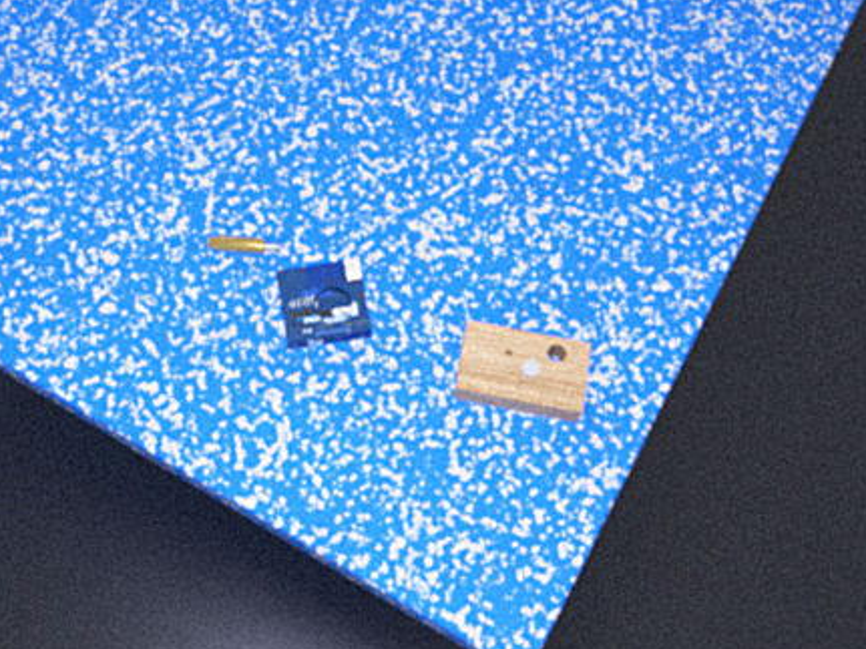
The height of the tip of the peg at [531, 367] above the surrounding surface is 6 mm.
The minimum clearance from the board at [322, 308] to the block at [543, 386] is 65 mm.
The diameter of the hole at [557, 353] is 13 mm.
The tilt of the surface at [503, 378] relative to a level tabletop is 0 deg.
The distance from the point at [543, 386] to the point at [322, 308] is 166 mm.
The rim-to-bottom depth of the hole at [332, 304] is 8 mm.
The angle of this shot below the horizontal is 69 deg.
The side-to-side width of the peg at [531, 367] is 12 mm.
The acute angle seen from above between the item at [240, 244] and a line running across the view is 2 deg.
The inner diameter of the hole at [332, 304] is 28 mm.
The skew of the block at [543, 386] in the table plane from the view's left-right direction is 10 deg.
